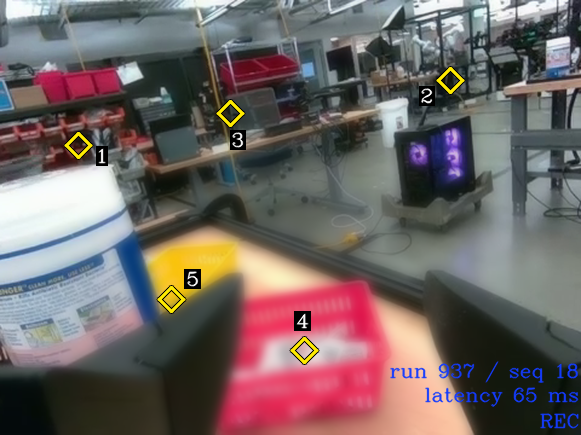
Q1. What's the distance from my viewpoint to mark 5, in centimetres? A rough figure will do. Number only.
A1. 54

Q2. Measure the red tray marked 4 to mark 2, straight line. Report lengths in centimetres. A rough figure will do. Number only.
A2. 486

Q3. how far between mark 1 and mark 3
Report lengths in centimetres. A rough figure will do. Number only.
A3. 117

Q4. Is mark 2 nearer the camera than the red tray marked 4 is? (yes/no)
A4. No

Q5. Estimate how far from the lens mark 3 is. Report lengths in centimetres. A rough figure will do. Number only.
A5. 281

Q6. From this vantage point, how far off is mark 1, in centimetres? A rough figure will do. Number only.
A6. 189

